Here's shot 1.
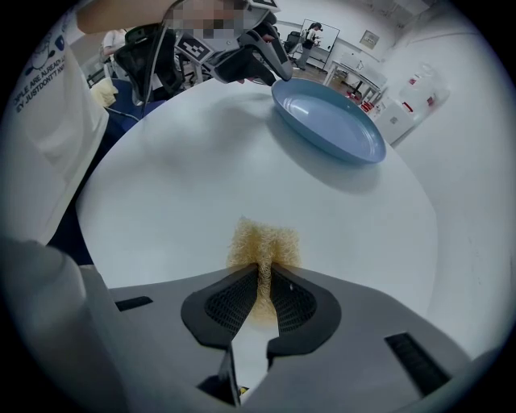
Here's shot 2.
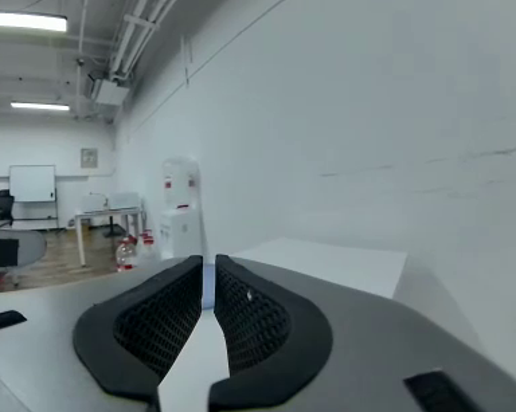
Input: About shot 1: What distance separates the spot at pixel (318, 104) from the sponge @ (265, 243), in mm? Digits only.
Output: 327
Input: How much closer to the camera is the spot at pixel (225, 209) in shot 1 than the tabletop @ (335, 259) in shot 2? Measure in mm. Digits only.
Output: 639
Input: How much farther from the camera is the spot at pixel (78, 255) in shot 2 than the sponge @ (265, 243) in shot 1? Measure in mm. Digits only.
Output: 2357
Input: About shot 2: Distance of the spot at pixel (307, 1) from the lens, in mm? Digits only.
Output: 766
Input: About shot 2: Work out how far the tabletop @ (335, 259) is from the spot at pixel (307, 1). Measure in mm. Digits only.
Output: 1249
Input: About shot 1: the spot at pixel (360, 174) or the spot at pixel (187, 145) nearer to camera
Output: spot at pixel (187, 145)
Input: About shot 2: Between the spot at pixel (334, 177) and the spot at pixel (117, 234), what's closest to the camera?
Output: spot at pixel (334, 177)
